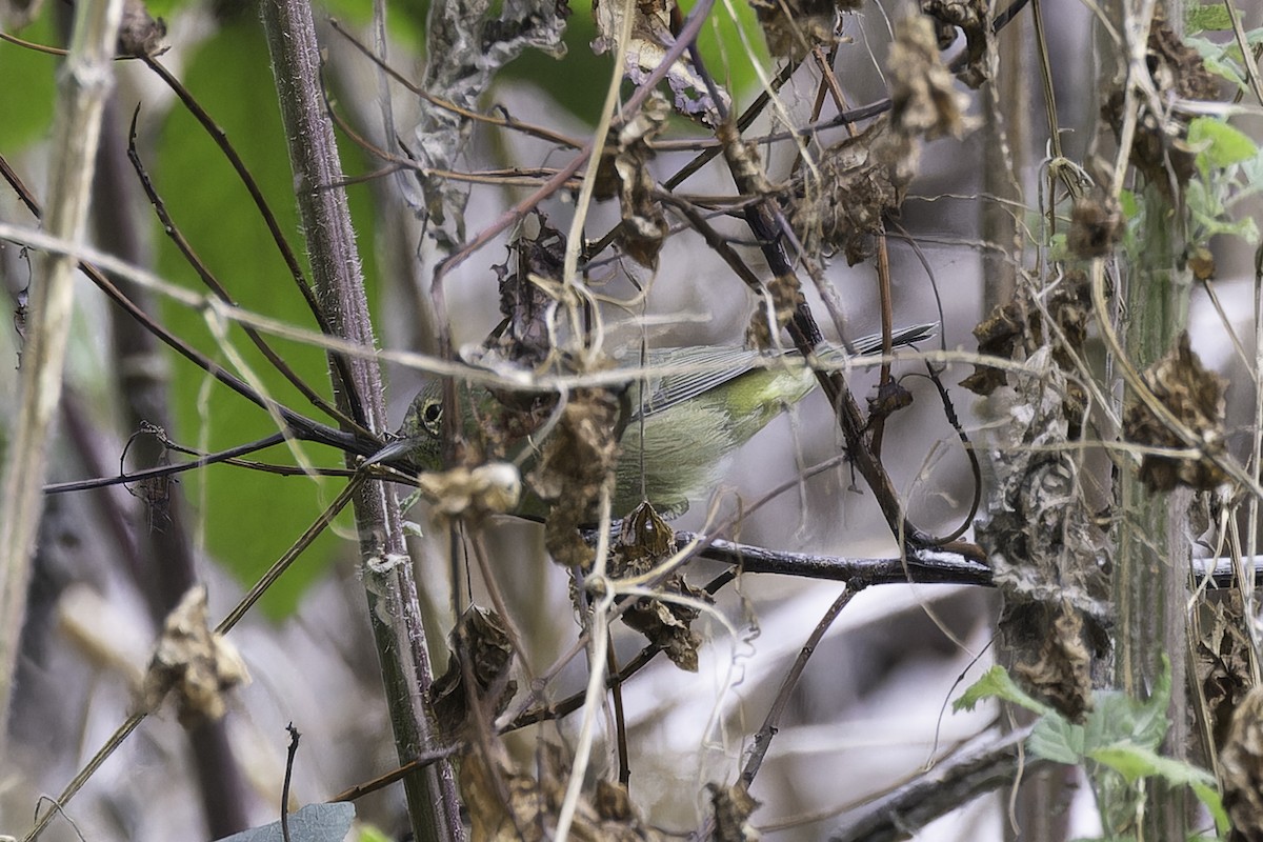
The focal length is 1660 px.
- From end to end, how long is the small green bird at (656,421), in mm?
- Probably 115 mm.
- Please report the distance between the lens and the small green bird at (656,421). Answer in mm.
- Maybe 332 mm.
